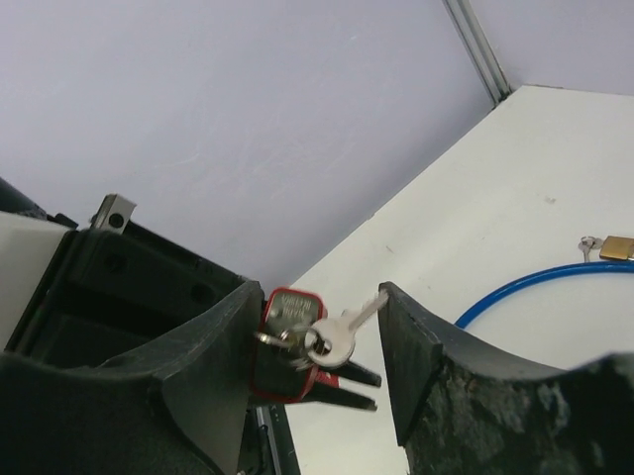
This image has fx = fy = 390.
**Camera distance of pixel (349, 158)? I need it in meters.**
about 0.810 m

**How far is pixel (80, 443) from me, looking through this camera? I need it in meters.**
about 0.044 m

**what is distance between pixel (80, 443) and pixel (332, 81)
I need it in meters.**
about 0.764 m

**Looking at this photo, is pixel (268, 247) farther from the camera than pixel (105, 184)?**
yes

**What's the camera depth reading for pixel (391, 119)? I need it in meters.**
about 0.796 m

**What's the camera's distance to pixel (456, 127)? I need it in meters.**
about 0.842 m

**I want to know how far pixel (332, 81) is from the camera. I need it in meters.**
about 0.733 m

